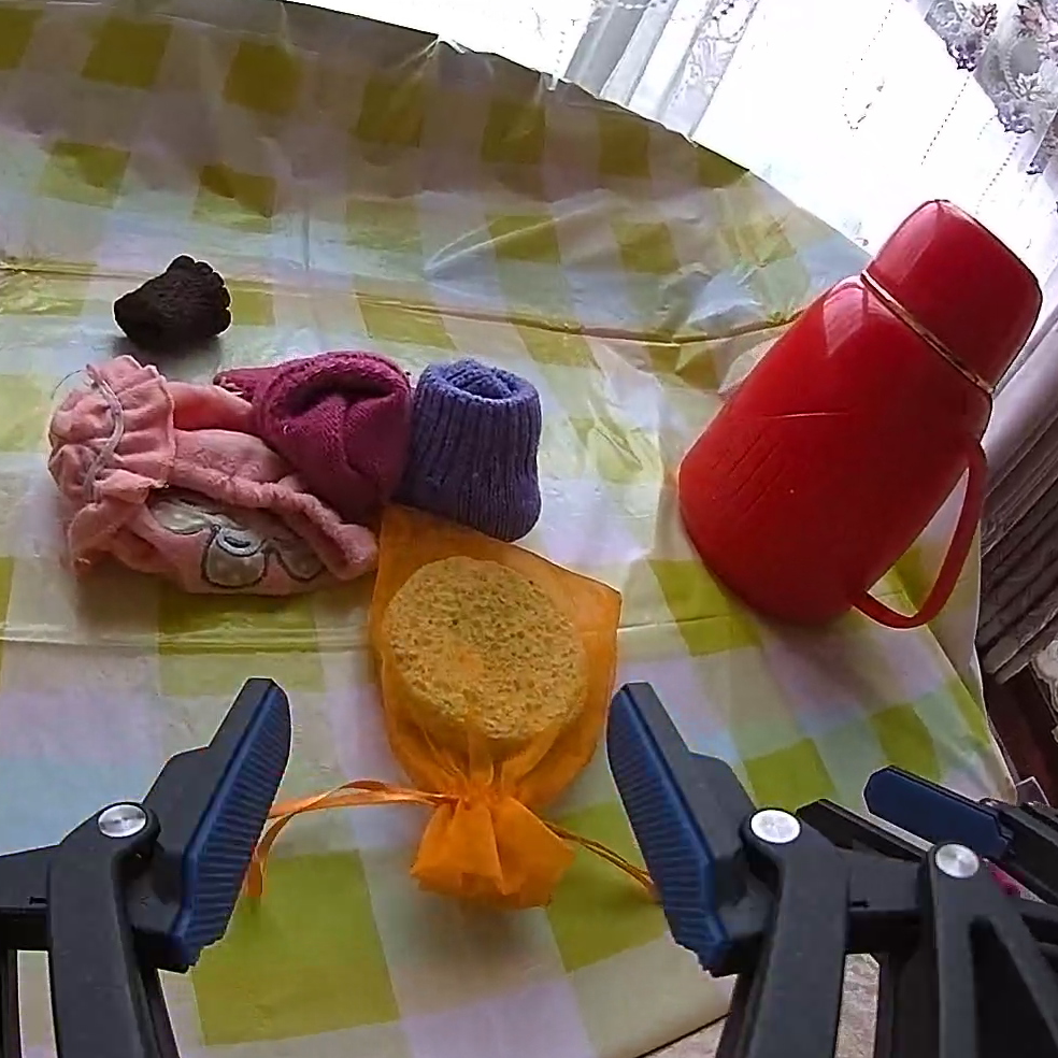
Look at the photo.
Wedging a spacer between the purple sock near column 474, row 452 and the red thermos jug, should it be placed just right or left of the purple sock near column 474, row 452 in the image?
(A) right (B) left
(A)
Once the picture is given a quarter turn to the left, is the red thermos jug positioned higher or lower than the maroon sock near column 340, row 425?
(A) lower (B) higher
(B)
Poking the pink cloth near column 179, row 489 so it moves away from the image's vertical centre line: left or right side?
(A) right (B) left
(A)
